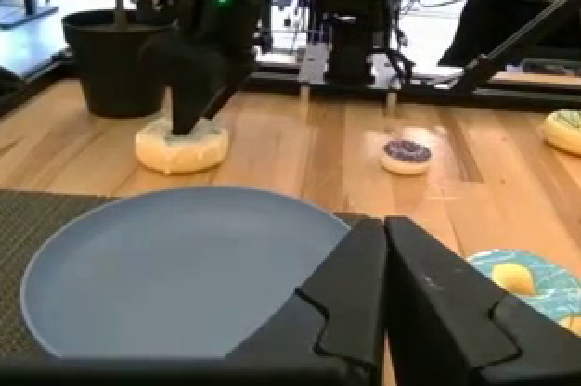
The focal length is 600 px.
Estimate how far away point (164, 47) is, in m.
0.462
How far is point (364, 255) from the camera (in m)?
0.087
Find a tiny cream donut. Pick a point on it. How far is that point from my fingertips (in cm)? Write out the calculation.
Where the fingertips would meet: pixel (389, 248), depth ≈ 11.0 cm
Tiny cream donut: pixel (173, 154), depth ≈ 51.8 cm
Ahead = object depth - fingertip depth = 51.8 - 11.0 = 40.8 cm
Right of the fingertips ≈ -14.8 cm
Down from the fingertips ≈ -0.9 cm
Straight-line distance = √(ahead² + right² + down²) = √(40.8² + (-14.8)² + (-0.9)²) = 43.4 cm
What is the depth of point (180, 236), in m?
0.412
